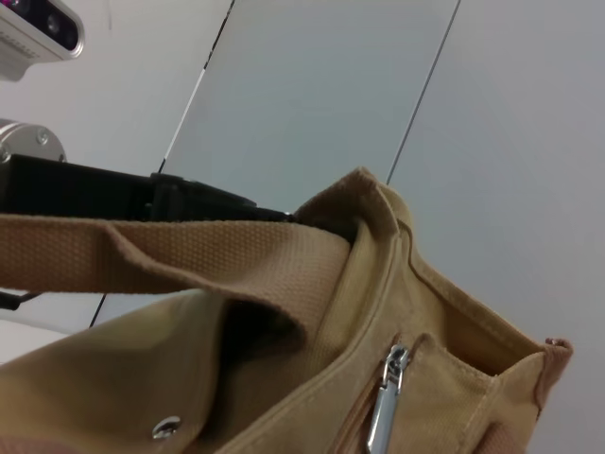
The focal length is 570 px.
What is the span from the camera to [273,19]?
2.844 ft

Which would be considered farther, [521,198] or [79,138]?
[79,138]

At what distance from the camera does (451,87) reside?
642mm

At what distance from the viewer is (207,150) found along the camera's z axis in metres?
0.872

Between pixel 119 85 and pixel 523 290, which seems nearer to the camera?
pixel 523 290

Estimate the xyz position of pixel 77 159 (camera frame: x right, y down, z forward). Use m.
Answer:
(-0.323, -0.097, 0.807)

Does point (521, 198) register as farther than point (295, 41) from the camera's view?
No

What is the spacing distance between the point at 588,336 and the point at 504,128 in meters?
0.222

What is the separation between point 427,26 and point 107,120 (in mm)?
460

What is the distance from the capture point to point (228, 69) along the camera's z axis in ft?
2.953

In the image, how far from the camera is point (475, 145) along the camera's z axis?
0.606 metres

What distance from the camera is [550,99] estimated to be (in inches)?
22.50

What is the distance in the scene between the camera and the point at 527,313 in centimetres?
53.0

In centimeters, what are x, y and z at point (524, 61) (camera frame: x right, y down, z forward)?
(22.3, -17.4, 59.9)

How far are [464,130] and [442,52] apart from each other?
0.362ft

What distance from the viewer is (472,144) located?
608mm

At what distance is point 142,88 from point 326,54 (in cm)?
28.4

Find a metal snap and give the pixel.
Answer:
(166, 427)
